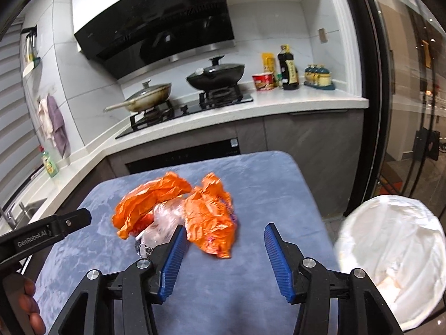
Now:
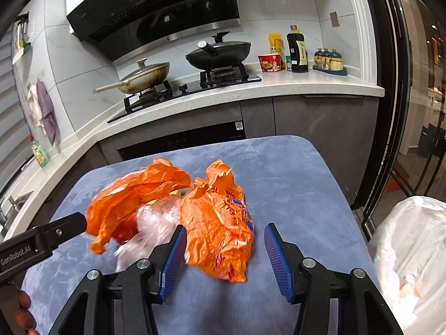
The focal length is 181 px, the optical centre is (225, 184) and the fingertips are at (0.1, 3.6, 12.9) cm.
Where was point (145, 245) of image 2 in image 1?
[159, 229]
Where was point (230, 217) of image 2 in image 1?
[217, 209]
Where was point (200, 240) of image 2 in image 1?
[197, 225]
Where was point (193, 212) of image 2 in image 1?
[193, 207]
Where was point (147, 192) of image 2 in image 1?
[161, 194]
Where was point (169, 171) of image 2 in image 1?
[176, 180]
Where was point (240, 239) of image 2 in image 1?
[224, 224]
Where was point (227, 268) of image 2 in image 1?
[216, 247]
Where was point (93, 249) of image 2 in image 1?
[120, 235]
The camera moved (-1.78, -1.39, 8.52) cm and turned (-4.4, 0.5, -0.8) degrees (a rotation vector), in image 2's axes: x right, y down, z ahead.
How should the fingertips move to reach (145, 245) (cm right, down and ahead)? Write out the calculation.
In image 1: (159, 229)
Lens distortion: too large to triangulate
Estimated depth ≈ 15.8 cm
Right of the camera ≈ -7.9 cm
Down from the camera ≈ 6.0 cm
From the fingertips = (right, down, depth) − fingertips = (-7.9, 6.0, 15.8) − (0.1, 3.6, 12.9) = (-8.0, 2.4, 2.9) cm
Would the fingertips close on that exact spot? no
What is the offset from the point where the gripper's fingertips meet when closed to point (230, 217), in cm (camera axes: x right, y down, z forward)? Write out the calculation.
In image 1: (217, 209)
Lens distortion: small
Without the rotation = (217, 209) rotated by (4.4, -0.5, 0.8) degrees = (215, 195)
Shift in y = 195 − 217 = -22 px
Pixels from centre = 195 − 184 = 11 px
Depth = (focal length × move down − pixels from centre × move ahead) / shift = (181 × (-1.39) − 11 × 8.52) / (-22) = (-251.59 − 93.72) / (-22) = -345.31 / (-22) = 15.7 cm
Right of the camera = (x − centre x) × depth / focal length = (230 − 225) × 15.7 / 181 = 0.4 cm
Down from the camera = (y − centre y) × depth / focal length = (217 − 184) × 15.7 / 181 = 2.9 cm
From the fingertips = (right, down, depth) − fingertips = (0.4, 2.9, 15.7) − (0.1, 3.6, 12.9) = (0.3, -0.7, 2.8) cm
Would the fingertips close on that exact spot? no
